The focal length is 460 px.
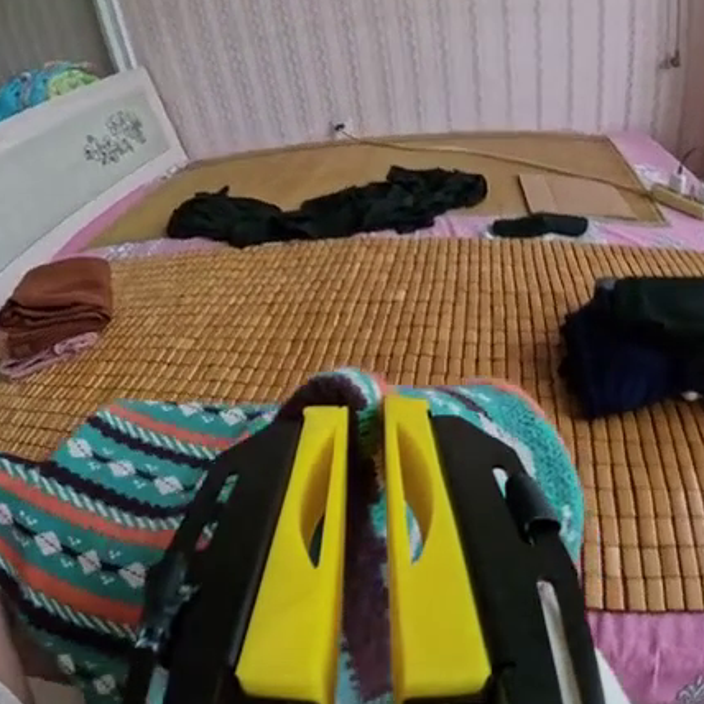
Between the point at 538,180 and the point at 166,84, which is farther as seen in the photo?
the point at 166,84

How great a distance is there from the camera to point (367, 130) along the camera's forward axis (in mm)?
2186

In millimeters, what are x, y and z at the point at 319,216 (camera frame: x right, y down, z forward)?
(-95, -401, 1332)

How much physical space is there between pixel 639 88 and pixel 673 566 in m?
2.188

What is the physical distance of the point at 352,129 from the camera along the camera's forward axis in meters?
2.195

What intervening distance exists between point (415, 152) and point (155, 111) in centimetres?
140.5

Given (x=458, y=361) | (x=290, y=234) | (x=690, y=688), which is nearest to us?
(x=690, y=688)

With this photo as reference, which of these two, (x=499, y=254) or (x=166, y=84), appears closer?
(x=499, y=254)

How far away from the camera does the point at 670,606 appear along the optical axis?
0.420m

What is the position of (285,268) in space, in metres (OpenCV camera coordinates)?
(-0.174, -0.218, 1.190)

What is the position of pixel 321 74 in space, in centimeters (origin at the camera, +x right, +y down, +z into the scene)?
(-15.1, -135.2, 203.7)

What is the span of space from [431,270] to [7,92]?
6.918ft

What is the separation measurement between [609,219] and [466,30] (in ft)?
4.044

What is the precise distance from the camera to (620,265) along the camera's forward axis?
99.0 centimetres

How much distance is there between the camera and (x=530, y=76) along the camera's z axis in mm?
1843

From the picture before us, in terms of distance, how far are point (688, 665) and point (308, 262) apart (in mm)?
1137

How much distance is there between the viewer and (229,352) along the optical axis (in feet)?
3.091

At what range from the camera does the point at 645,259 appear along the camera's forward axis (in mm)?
1008

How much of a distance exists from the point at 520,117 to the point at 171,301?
5.941 ft

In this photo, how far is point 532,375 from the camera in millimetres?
755

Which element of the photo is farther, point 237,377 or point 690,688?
point 237,377

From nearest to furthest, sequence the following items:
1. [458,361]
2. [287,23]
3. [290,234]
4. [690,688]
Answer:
1. [690,688]
2. [458,361]
3. [290,234]
4. [287,23]

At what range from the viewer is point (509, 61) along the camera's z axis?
1824mm
